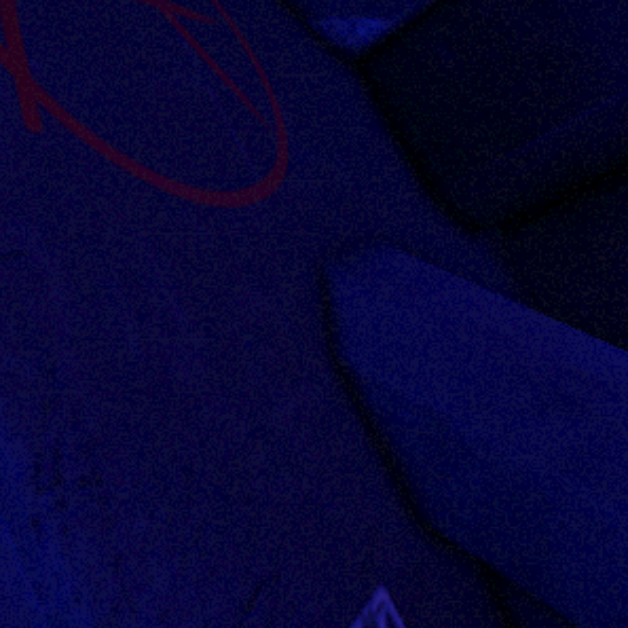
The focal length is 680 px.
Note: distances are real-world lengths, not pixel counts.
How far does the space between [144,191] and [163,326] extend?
0.46 m

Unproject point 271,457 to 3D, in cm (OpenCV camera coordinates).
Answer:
(-14, 41, 203)

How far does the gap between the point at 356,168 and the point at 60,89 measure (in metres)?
1.83

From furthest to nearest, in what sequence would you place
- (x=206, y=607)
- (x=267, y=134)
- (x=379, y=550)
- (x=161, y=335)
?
(x=267, y=134), (x=379, y=550), (x=161, y=335), (x=206, y=607)

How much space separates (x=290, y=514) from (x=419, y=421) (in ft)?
2.15

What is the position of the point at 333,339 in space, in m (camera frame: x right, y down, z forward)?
(0.05, 0.08, 2.58)

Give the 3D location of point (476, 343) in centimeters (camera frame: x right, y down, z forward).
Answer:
(54, 9, 258)

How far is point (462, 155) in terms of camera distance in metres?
4.02

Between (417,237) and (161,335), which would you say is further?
(417,237)

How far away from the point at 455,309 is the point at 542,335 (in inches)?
13.5

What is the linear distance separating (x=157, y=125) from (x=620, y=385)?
1.85 metres

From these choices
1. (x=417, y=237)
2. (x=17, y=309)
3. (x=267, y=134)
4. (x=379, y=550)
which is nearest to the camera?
(x=17, y=309)

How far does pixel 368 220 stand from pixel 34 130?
1.86 meters

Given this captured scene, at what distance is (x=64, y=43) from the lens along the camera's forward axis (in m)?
1.99

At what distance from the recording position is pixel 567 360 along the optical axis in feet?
8.94

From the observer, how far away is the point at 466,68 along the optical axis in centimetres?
389

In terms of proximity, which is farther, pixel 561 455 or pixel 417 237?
pixel 417 237

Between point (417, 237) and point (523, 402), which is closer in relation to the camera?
point (523, 402)

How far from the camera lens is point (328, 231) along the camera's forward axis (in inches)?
115

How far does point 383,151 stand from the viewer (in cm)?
386

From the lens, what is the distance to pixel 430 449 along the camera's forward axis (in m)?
2.48

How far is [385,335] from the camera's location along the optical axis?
102 inches

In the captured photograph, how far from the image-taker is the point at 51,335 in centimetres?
154
